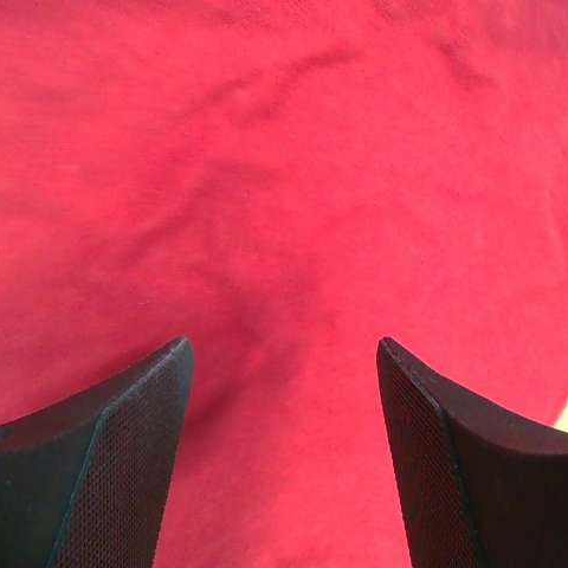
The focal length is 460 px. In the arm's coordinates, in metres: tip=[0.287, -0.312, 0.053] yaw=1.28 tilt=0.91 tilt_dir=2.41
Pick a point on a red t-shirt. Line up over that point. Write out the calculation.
Red t-shirt: pixel (283, 184)
Where the gripper would land: (240, 331)
Error right in the image: about 0.017 m
Error up in the image: about 0.057 m
Image right, in the arm's axes = (cos(yaw), sin(yaw)) = (cos(1.28), sin(1.28)) = (0.287, 0.958)
Image up, in the arm's axes = (-sin(yaw), cos(yaw)) = (-0.958, 0.287)
Move = error right * image right + error up * image up = 0.017 * (0.287, 0.958) + 0.057 * (-0.958, 0.287) = (-0.050, 0.033) m
Target = tip + move = (0.287, -0.312) + (-0.050, 0.033) = (0.237, -0.279) m
Distance to move = sqrt((-0.050)^2 + 0.033^2) = 0.060 m
Lined up before the move (within 0.02 m)? 0.060 >= 0.02, so no
